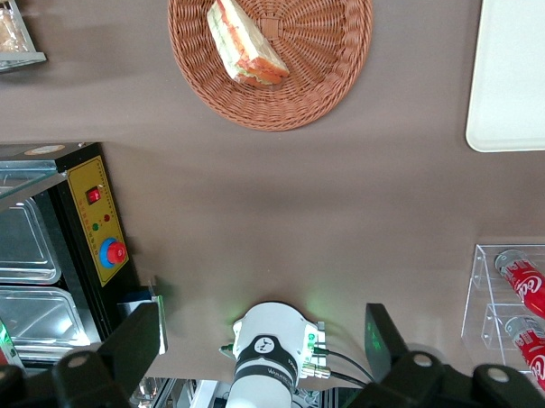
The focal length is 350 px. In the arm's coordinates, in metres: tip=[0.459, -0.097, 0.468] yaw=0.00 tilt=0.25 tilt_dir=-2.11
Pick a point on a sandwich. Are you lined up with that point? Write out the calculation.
Sandwich: pixel (251, 63)
Going straight down, the gripper lands at: (317, 125)
Error right in the image: about -0.081 m
Error up in the image: about 0.102 m
Image right, in the arm's axes = (cos(yaw), sin(yaw)) = (cos(0.00), sin(0.00)) = (1.000, 0.000)
Image up, in the arm's axes = (-sin(yaw), cos(yaw)) = (0.000, 1.000)
Move = error right * image right + error up * image up = -0.081 * (1.000, 0.000) + 0.102 * (0.000, 1.000) = (-0.081, 0.102) m
New position = tip + move = (0.459, -0.097) + (-0.081, 0.102) = (0.378, 0.005) m
Distance to move = sqrt((-0.081)^2 + 0.102^2) = 0.130 m
Lined up (within 0.02 m)? 0.130 >= 0.02, so no
